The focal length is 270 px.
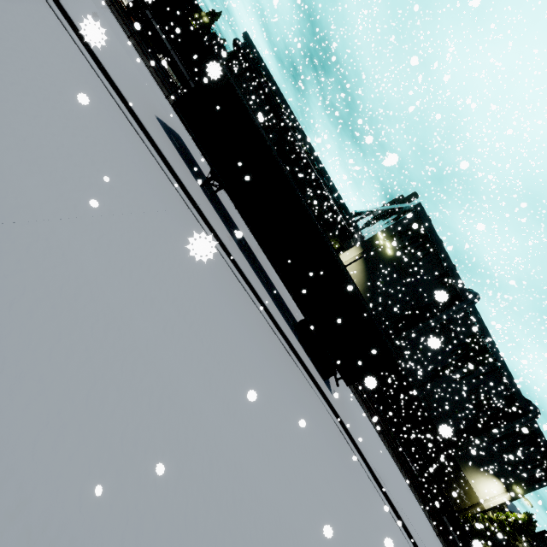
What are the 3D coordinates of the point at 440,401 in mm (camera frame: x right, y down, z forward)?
(21536, 16468, 35250)

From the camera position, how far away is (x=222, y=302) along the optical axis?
807 cm

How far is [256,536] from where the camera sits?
4230mm

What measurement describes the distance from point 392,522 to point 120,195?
16.0m

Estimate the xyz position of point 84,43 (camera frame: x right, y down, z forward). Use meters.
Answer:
(-6.34, -7.72, 9.16)

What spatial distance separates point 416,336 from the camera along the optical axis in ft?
111

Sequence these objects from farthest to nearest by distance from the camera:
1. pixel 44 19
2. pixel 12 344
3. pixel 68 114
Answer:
1. pixel 44 19
2. pixel 68 114
3. pixel 12 344

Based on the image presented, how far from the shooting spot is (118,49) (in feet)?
41.8

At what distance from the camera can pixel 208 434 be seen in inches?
176

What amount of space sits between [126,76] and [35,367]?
1297cm

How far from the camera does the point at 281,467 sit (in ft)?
19.7

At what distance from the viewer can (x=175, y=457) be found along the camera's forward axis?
144 inches

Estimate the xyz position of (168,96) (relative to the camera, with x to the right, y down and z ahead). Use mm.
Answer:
(-6819, -11550, 17812)

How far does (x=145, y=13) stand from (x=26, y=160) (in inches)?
1041

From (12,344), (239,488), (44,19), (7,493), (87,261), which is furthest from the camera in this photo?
(44,19)

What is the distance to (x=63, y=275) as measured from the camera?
3648mm

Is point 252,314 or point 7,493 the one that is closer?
point 7,493

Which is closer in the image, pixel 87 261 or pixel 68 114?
pixel 87 261

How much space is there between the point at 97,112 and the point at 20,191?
5.09 metres

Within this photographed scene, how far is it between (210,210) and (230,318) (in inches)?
224

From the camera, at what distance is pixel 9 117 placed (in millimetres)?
4371

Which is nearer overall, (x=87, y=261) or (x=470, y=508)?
(x=87, y=261)

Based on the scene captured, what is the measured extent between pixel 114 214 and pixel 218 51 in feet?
314
